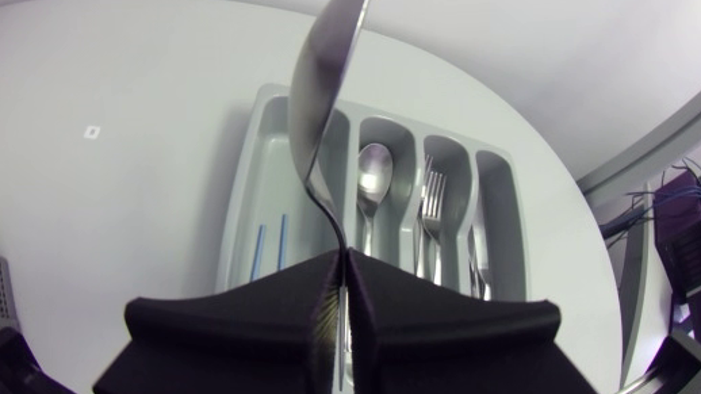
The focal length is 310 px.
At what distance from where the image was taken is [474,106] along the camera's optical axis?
1.431 feet

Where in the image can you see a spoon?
(332, 69)

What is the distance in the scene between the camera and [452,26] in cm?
42.9

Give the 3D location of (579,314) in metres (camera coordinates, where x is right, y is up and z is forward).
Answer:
(0.348, -0.187, 0.348)

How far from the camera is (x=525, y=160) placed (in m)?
0.43

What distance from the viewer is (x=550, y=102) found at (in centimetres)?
57.4

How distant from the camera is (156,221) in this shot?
0.746 feet

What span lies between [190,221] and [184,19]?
0.28 metres

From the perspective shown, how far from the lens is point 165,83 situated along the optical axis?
0.915ft

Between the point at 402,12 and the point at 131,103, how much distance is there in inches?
15.68

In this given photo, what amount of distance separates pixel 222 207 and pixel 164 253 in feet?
0.22

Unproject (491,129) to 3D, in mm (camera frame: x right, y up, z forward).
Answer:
(217, 101, 429)

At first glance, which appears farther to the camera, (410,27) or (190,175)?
(410,27)

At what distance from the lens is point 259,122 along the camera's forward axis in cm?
23.2

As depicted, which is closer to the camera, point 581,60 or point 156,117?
point 156,117

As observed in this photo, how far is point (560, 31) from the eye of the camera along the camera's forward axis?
39.9cm

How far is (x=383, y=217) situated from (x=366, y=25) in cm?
32.1

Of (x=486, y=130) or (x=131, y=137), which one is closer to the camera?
(x=131, y=137)
